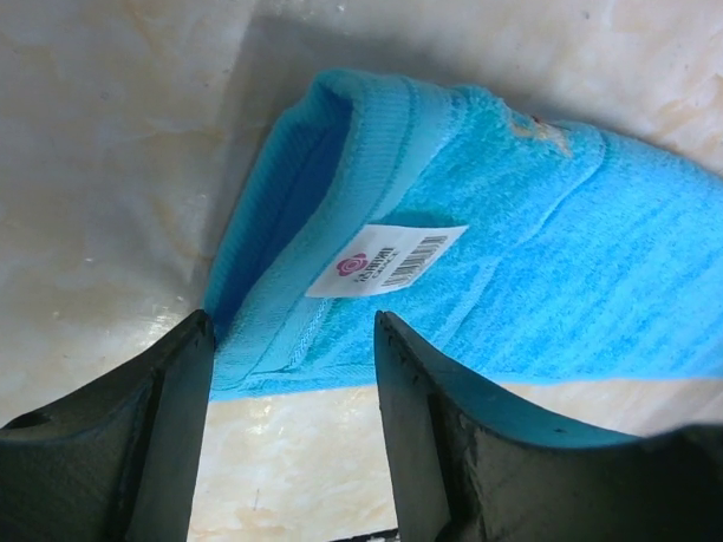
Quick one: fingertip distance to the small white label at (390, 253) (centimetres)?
3.5 cm.
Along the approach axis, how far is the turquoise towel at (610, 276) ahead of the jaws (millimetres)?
58 mm.
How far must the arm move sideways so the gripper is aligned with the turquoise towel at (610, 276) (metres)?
Right by 0.141 m.
